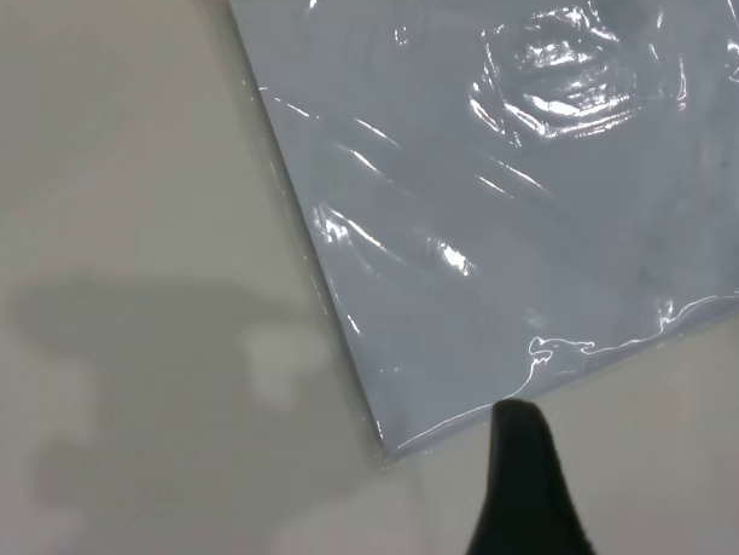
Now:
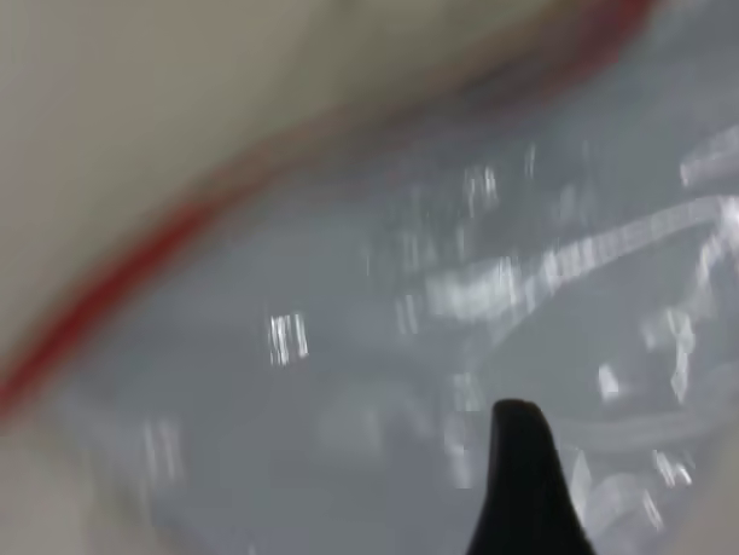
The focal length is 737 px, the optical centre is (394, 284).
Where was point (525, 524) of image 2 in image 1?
on the gripper
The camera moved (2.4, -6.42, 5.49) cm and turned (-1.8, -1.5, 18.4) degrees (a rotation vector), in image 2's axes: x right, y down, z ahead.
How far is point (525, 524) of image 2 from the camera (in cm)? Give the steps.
Match in image 1: it moves with the camera, so can't triangulate
Depth by eye: about 9.0 cm
